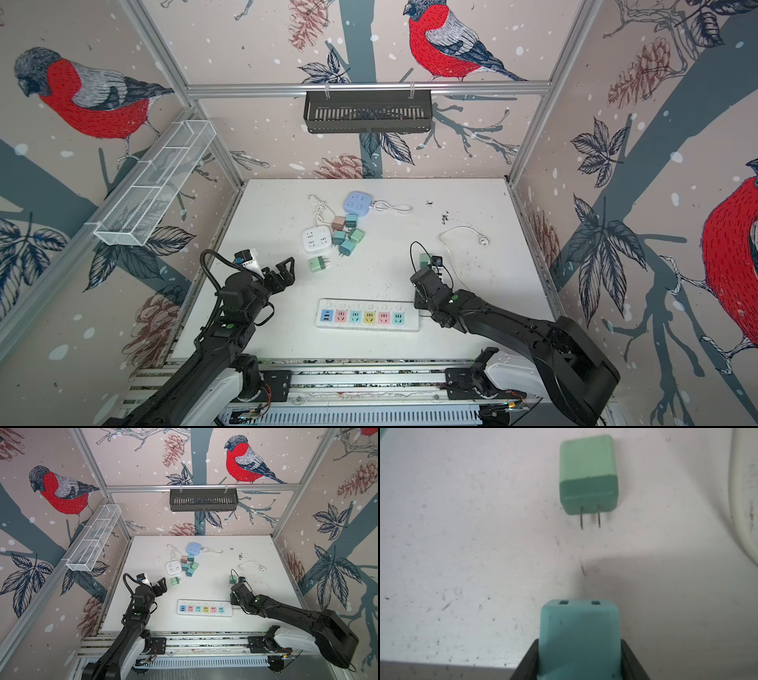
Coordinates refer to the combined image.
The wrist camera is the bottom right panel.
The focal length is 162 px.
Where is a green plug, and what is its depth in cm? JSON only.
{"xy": [588, 468], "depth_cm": 11.1}
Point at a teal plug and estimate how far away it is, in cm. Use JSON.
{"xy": [579, 625], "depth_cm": 7.9}
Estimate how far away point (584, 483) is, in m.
0.110
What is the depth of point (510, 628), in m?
0.129
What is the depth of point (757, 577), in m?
0.110
